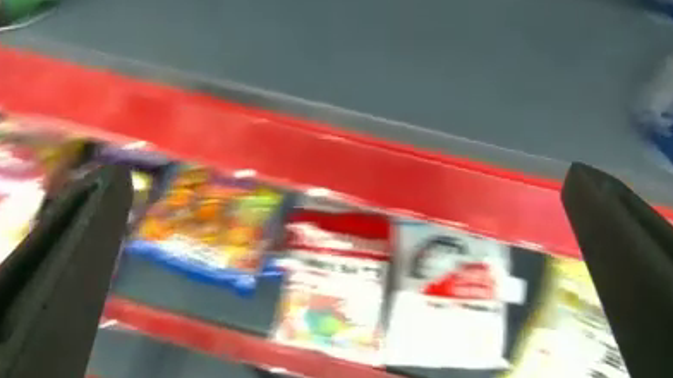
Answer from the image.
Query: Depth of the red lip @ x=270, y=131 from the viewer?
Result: ~291 millimeters
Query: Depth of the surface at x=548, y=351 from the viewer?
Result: ~644 millimeters
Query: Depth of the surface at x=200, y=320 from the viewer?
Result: ~652 millimeters
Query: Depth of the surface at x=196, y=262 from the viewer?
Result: ~660 millimeters
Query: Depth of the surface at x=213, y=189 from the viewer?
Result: ~704 millimeters
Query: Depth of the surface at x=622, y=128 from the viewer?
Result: ~301 millimeters
